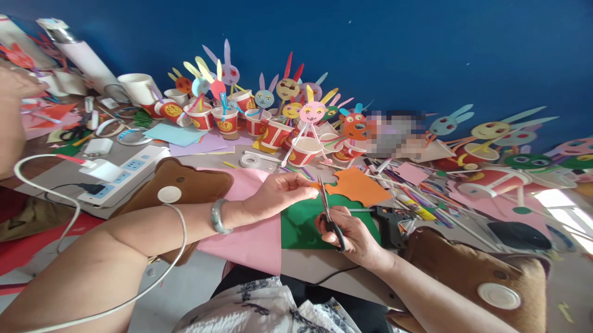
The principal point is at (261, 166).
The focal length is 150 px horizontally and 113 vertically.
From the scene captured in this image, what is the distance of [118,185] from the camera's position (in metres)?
0.298

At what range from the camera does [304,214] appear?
0.313 metres

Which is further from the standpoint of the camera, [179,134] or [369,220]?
[179,134]

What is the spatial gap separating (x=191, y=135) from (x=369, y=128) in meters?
0.501

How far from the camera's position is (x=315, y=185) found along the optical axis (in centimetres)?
21.4

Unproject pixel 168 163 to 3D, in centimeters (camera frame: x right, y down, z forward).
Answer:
(-19.1, -0.7, 30.4)

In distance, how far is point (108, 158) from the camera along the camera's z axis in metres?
0.368

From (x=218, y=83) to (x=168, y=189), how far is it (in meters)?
0.322

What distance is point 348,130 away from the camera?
0.318 metres

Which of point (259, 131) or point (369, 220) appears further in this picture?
point (259, 131)

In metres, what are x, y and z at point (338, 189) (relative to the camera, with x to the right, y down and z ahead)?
(0.187, 0.075, 0.359)

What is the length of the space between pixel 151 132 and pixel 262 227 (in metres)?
0.452

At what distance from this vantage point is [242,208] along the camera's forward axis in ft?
0.693

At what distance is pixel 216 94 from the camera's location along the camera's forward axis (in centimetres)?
34.9

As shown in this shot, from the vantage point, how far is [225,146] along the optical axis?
1.390ft

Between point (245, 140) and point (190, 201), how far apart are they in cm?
27.3

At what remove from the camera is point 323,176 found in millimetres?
381

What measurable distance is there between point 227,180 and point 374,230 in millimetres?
335

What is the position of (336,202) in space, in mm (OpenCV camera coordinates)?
(174, 111, 341)

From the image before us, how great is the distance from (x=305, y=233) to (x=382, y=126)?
40.9 centimetres

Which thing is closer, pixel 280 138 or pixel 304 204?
pixel 304 204
